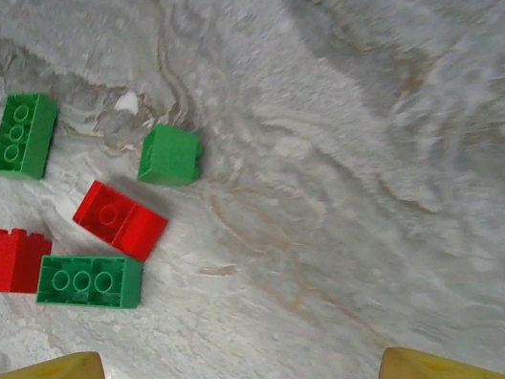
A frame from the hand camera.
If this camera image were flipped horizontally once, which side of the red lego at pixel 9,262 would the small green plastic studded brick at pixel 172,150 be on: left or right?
left
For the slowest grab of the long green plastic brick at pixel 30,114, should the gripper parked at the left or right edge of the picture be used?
right
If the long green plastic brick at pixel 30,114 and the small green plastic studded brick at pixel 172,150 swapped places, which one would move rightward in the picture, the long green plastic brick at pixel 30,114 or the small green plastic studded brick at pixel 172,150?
the long green plastic brick
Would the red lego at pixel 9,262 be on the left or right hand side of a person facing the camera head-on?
right
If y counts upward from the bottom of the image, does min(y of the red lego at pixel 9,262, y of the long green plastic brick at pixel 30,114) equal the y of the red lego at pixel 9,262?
yes
